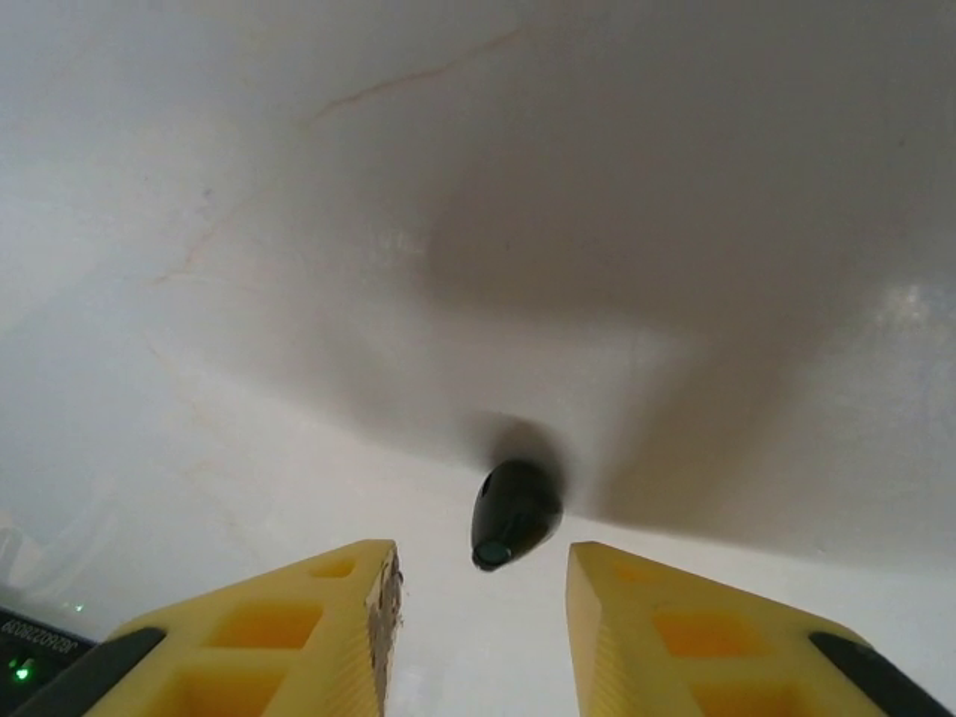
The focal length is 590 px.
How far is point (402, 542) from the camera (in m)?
0.12
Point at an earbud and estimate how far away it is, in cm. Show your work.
Location: (516, 513)
Edge pixels: (516, 459), (516, 559)
Size in the image = 559 - 459 = 100 px
Physical size ≈ 1.5 cm
Distance = focal length × physical size / size in the image = 590 × 1.5 / 100 = 8.8 cm
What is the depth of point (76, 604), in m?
0.24
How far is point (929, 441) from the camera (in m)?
0.07
